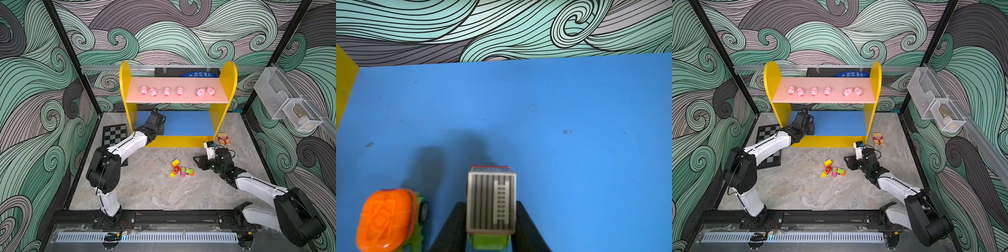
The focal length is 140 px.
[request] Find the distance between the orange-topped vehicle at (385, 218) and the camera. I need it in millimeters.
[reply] 68 mm.
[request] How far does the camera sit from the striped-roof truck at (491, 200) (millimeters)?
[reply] 74 mm.
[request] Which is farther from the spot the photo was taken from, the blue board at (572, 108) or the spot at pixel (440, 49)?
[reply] The spot at pixel (440, 49).
